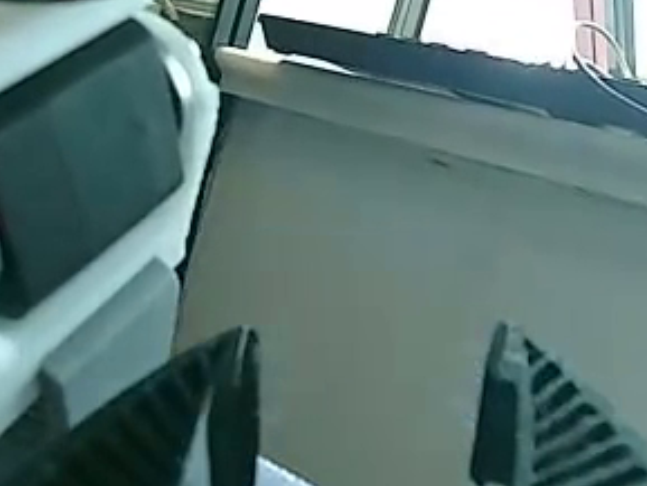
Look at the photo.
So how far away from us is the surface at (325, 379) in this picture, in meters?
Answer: Looks like 0.626 m.
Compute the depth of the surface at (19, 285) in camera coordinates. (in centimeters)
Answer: The depth is 11.4 cm.
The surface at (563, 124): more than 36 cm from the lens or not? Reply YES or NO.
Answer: YES
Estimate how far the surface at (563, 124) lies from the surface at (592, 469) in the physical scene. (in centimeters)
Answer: roughly 40.2 cm
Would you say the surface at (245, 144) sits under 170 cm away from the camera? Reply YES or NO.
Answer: YES
